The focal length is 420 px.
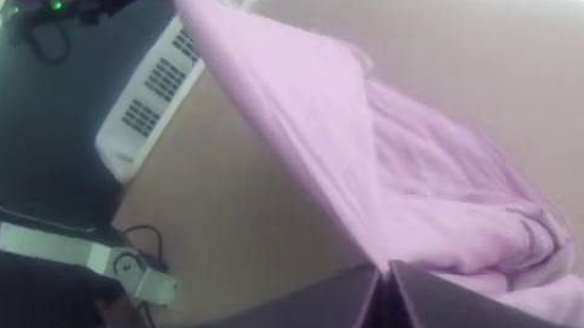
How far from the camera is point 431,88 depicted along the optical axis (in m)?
0.528

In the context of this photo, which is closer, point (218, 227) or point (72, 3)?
point (72, 3)

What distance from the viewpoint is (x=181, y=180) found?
2.510 feet

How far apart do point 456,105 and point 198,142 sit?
0.479 metres

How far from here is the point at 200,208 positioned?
699 mm

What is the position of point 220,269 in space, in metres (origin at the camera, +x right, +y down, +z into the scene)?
(-0.110, 0.156, 0.613)

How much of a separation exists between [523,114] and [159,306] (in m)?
0.626

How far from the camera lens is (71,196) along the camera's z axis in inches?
65.50

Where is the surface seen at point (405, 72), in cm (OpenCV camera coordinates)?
(15.6, -12.9, 56.4)

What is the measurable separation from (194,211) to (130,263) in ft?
0.492

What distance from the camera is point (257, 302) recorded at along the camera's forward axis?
21.54 inches

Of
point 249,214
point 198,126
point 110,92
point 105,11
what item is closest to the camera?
point 105,11

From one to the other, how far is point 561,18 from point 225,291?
604mm

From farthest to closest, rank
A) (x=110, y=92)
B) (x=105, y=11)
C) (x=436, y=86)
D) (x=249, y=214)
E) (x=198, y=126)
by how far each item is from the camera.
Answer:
(x=110, y=92)
(x=198, y=126)
(x=249, y=214)
(x=436, y=86)
(x=105, y=11)

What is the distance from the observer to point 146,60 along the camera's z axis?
1.178 m

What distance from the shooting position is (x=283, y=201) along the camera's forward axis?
0.594 metres

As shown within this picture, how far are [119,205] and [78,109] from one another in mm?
916

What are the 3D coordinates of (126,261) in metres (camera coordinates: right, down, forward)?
(-0.261, 0.146, 0.603)

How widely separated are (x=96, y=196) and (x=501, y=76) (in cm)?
171.8

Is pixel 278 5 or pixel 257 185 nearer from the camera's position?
pixel 257 185

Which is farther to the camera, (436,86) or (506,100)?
(436,86)

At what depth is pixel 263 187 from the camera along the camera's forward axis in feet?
2.066

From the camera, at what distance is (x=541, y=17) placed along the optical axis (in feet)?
1.538
